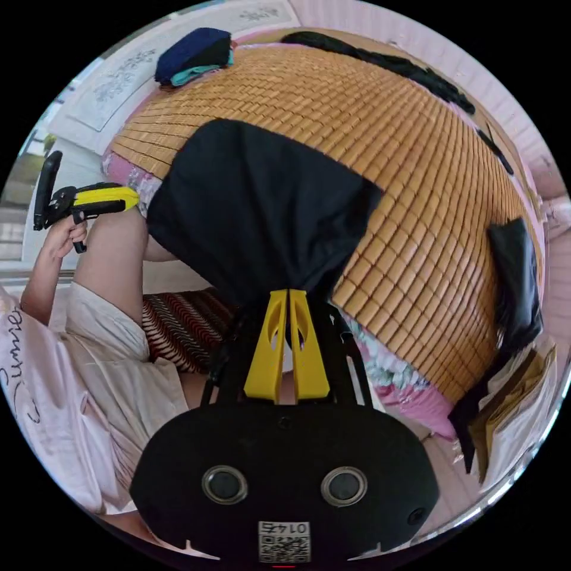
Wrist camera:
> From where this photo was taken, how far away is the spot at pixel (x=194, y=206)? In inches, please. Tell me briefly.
Depth: 10.4in.
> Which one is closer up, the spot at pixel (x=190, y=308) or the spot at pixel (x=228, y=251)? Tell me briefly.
Looks like the spot at pixel (x=228, y=251).
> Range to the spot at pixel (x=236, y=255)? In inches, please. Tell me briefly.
It's 10.5in away.
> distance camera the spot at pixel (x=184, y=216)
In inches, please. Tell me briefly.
I'd say 10.7in.
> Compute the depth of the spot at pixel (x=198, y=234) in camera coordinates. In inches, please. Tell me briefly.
That's 10.8in.
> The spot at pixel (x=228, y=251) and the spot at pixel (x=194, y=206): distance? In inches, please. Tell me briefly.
roughly 4.7in
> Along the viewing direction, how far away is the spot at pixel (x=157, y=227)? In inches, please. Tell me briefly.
Approximately 11.9in.
